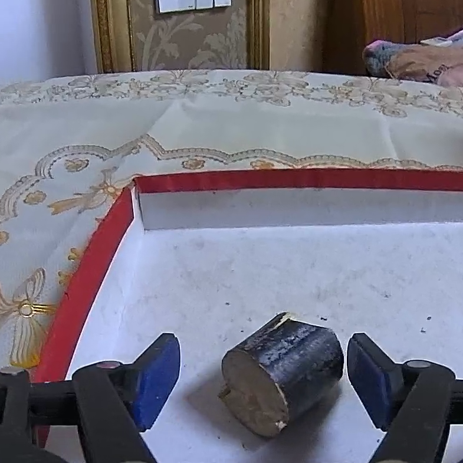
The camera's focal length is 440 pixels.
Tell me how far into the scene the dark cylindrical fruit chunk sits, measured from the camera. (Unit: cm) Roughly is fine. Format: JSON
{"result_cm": 13}
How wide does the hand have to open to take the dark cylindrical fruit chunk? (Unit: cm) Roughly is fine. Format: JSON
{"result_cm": 3}
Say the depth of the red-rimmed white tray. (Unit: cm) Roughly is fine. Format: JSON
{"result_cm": 24}
